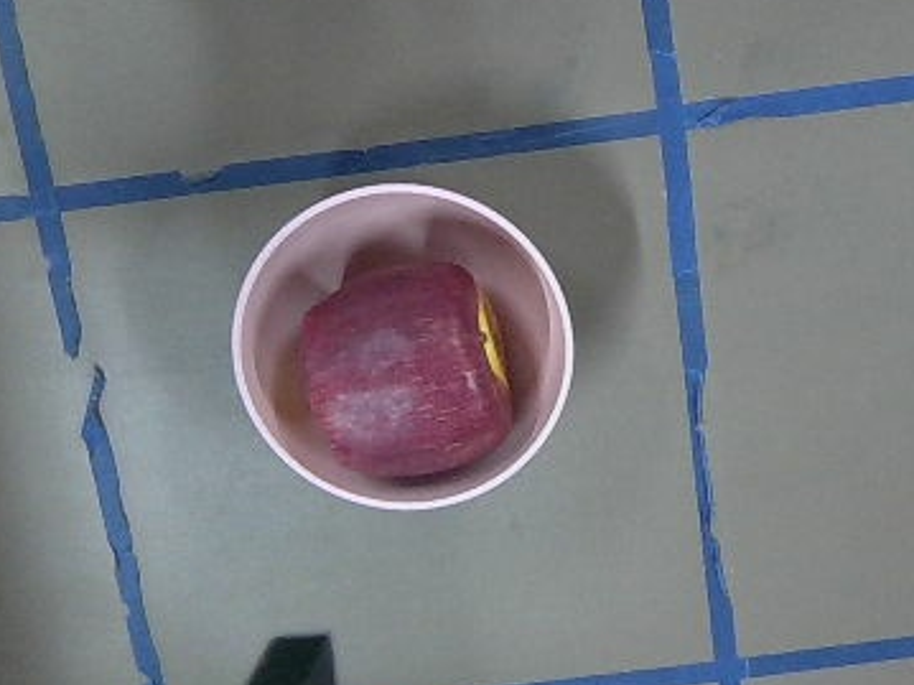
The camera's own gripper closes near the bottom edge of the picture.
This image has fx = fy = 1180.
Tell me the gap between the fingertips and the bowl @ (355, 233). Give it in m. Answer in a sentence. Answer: Right now, the bowl @ (355, 233) is 0.320 meters from the gripper tips.
